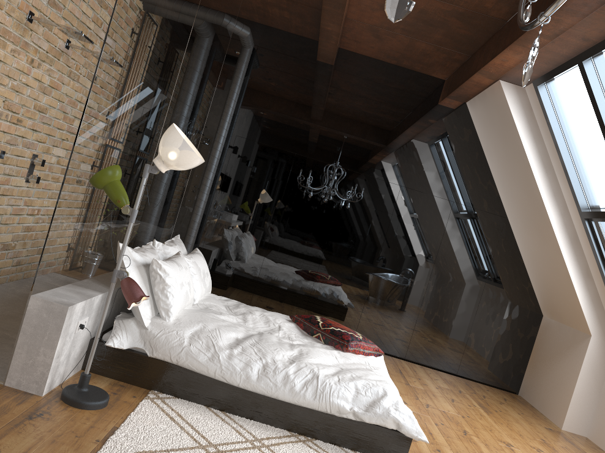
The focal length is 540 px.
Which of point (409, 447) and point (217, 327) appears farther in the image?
point (217, 327)

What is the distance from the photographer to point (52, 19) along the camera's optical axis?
4.20 meters

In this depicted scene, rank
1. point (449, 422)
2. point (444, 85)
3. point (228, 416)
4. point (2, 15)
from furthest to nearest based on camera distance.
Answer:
point (444, 85) → point (449, 422) → point (2, 15) → point (228, 416)

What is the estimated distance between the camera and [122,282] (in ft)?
9.56

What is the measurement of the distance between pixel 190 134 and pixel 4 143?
160 centimetres

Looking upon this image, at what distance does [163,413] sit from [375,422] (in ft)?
4.11

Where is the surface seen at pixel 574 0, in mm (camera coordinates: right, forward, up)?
(1674, 3359, 1397)

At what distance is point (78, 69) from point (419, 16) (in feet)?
10.2

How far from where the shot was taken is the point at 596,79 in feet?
14.2

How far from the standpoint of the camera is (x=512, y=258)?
21.5 ft

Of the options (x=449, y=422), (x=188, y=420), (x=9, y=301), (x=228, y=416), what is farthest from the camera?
(x=449, y=422)

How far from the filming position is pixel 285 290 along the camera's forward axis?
655 centimetres

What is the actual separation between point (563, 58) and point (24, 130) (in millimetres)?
4399

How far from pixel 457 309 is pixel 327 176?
224 cm

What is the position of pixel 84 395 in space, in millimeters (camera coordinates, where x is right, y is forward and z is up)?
(-1166, 2893, -906)

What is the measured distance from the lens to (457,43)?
5323mm

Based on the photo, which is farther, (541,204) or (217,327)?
(541,204)

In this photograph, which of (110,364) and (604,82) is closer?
(110,364)

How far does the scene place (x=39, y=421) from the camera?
102 inches

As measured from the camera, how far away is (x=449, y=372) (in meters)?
6.58

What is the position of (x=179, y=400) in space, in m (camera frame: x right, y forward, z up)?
(-0.75, 3.30, -1.06)

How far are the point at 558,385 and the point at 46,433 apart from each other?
16.9 ft

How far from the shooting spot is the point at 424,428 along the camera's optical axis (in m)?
4.22
